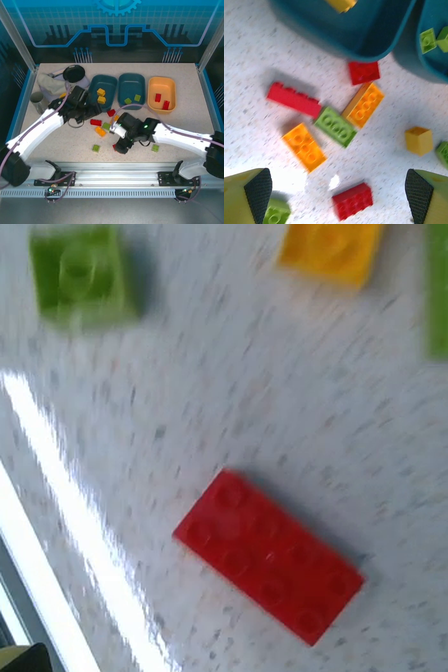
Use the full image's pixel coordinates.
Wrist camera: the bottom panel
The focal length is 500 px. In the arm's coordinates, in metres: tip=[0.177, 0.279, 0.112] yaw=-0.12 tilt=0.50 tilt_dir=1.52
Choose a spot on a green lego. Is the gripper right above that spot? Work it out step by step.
Green lego: pixel (84, 273)
Spot straight below the gripper: (260, 594)
Offset right in the picture ~ -0.062 m
Offset up in the picture ~ 0.113 m
Picture right, in the arm's axes = (cos(yaw), sin(yaw)) = (cos(-0.12), sin(-0.12)) = (0.993, -0.120)
Picture up, in the arm's axes = (-sin(yaw), cos(yaw)) = (0.120, 0.993)
Move = offset right * picture right + offset up * picture up = -0.062 * (0.993, -0.120) + 0.113 * (0.120, 0.993) = (-0.048, 0.120) m
Goal = tip + move = (0.177, 0.279) + (-0.048, 0.120) = (0.129, 0.399) m
Distance to move = sqrt((-0.048)**2 + 0.120**2) = 0.129 m
Lined up (within 0.02 m)? 0.129 >= 0.02, so no
